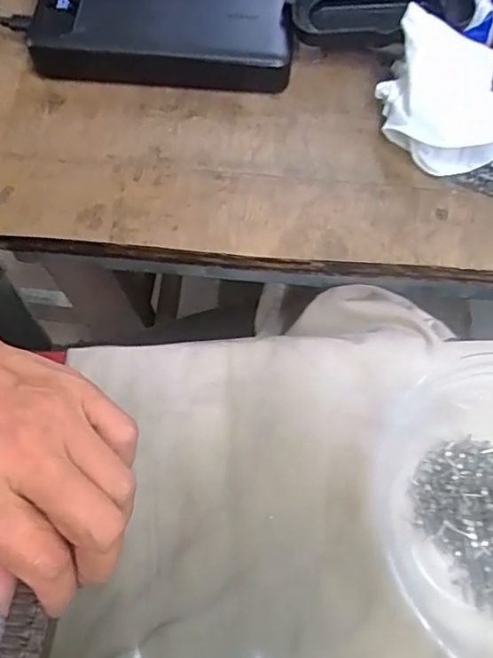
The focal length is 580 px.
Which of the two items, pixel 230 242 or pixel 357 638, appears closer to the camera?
pixel 357 638

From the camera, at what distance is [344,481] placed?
28.0 centimetres

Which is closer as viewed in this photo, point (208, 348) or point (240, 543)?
point (240, 543)

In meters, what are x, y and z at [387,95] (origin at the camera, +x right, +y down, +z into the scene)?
(0.082, -0.135, 0.332)

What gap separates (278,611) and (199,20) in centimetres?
32.6

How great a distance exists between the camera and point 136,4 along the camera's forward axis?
362 mm

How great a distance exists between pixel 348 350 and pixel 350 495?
7.9 cm

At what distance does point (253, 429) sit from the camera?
11.39 inches

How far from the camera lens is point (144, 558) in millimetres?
259

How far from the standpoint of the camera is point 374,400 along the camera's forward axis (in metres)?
0.30

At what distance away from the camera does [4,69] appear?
360 millimetres

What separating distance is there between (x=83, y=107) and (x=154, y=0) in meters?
0.08

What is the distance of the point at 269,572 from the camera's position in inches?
10.16

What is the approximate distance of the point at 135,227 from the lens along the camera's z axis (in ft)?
1.02

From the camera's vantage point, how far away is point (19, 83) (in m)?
0.36

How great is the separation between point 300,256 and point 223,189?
61 millimetres

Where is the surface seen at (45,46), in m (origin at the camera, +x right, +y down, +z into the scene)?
(-0.119, -0.167, 0.345)

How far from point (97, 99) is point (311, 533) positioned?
0.28 meters

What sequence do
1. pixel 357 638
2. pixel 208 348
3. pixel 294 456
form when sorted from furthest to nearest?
pixel 208 348, pixel 294 456, pixel 357 638

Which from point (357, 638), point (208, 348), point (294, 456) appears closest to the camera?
point (357, 638)

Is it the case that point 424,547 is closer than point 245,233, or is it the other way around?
point 424,547

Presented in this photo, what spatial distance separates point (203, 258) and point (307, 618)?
181 millimetres

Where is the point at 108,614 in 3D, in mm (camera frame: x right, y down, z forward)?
(-60, 124, 252)
